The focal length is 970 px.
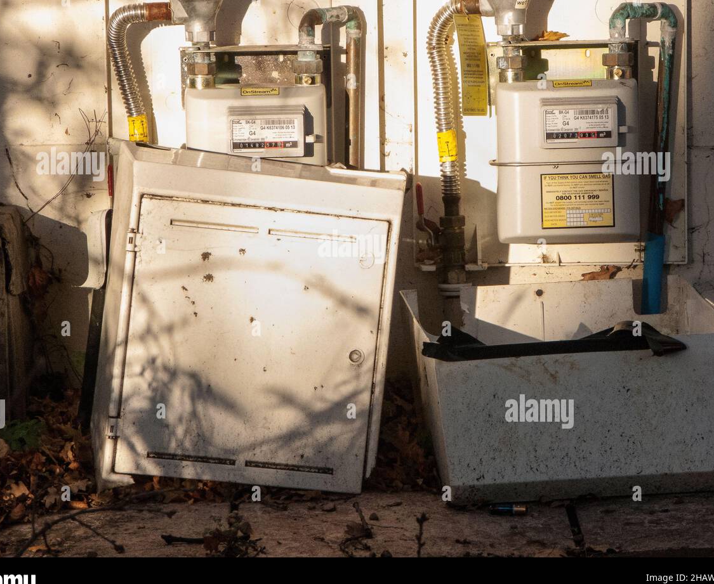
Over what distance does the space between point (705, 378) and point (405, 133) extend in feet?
6.04

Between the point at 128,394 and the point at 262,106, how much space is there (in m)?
1.44

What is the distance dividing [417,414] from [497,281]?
808 millimetres

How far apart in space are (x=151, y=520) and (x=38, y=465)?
698mm

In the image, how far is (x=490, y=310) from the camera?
4.62 metres

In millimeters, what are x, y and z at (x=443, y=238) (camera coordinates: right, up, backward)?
(413, 256, -4624)

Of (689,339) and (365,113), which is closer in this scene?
(689,339)

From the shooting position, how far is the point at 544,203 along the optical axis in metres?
4.38

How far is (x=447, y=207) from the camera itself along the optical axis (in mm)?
4598

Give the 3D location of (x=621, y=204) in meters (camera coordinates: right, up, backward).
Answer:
(1.19, 0.39, -4.38)

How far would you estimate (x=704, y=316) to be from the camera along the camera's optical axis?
434cm

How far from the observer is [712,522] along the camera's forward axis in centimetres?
359

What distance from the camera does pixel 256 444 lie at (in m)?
3.78

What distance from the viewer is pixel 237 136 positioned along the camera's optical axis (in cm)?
432

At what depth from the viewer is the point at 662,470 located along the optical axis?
12.4 feet

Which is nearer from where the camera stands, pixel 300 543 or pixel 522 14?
pixel 300 543

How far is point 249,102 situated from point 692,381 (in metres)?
2.21

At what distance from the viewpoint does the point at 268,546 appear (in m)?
3.40

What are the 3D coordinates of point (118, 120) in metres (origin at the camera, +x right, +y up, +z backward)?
(-1.16, 0.83, -4.70)
